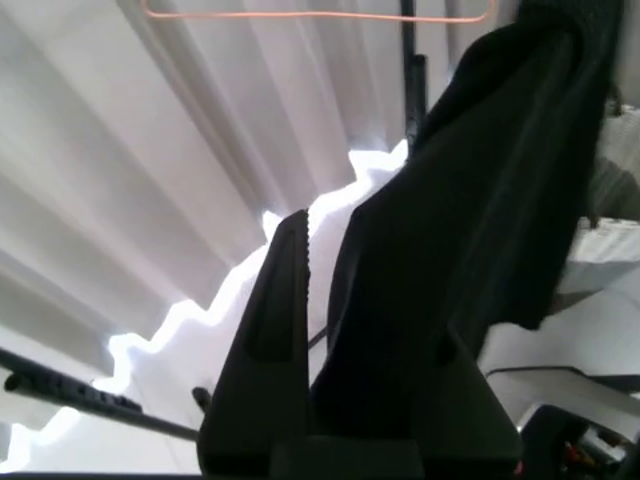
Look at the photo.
Prompt: Could you estimate how far the point at [436, 70] is from the camera in m?
Response: 1.370 m

Prompt: For this image, determine the depth of the point at [347, 70]. Measure in m.
Response: 1.149 m

Prompt: Determine whether the point at [207, 160] is positioned farther from the camera than the point at [144, 328]. Answer yes or no.
Response: no

Prompt: Please determine how far apart the point at [183, 446] and the point at [143, 216] are. Measure in m.
Response: 0.618 m

Prompt: In three-dimensional space, how far apart are the point at [436, 70] and the point at [207, 160] in m?
Response: 0.788 m

Prompt: Along the viewing direction, how far away is the point at [626, 344] in m?
Response: 1.067 m

Prompt: Could you estimate how far the point at [183, 446] is from the camera in m?
Response: 1.128 m

